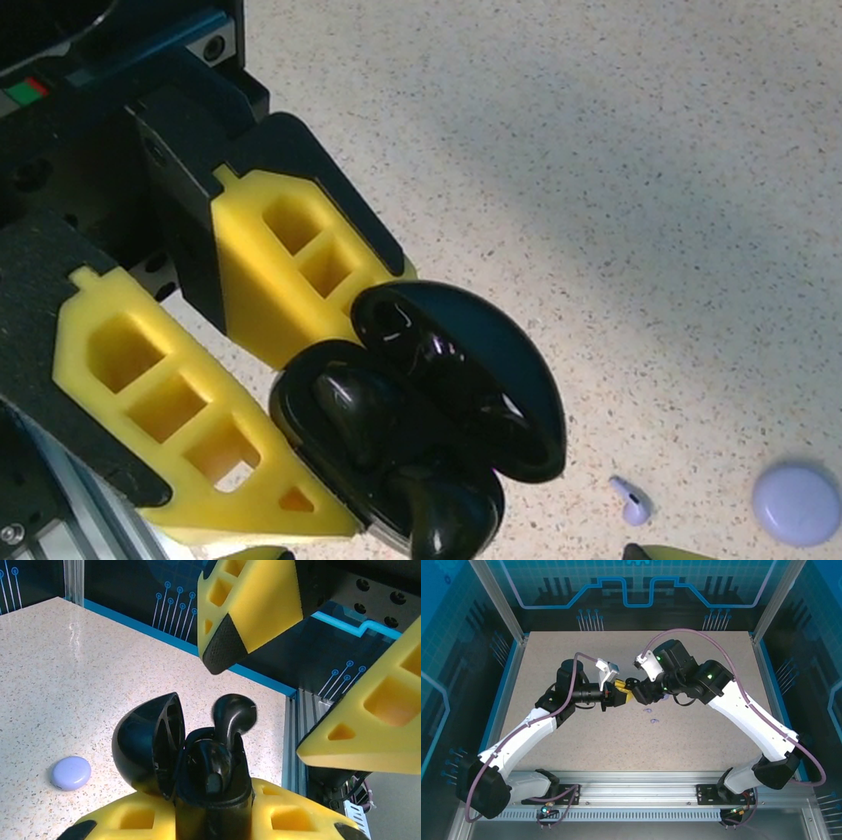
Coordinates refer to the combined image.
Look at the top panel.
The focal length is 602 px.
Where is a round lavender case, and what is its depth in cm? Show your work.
Position in the image: (797, 502)
Edges: (797, 460), (797, 546)
Span in pixels = 546 - 460 = 86 px
Actual span ≈ 5.1 cm
Depth = focal length × actual span / span in pixels = 602 × 5.1 / 86 = 35.7 cm
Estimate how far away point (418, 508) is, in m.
0.101
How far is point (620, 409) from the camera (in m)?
0.403
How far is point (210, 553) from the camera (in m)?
0.401
